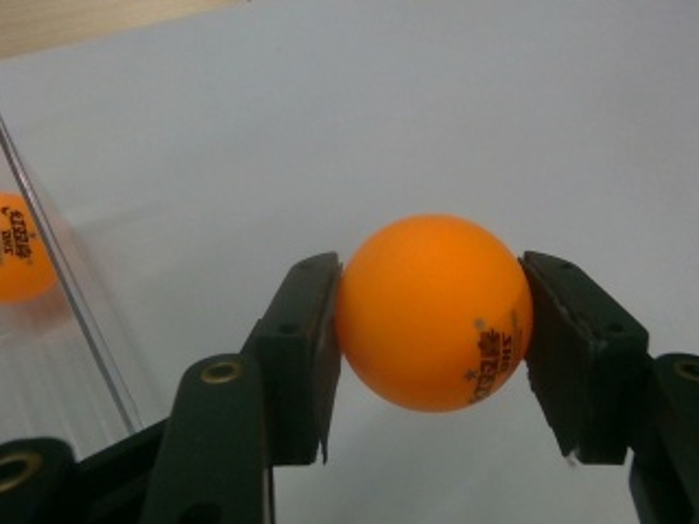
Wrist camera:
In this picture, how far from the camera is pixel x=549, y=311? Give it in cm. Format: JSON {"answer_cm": 7.7}
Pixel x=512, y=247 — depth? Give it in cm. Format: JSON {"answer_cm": 24.5}
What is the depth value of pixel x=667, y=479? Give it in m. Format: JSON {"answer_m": 0.060}
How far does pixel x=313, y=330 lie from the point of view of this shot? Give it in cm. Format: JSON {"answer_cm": 7.6}
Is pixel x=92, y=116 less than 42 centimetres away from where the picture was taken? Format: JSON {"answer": true}
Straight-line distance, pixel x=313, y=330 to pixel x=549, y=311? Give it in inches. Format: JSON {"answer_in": 1.5}
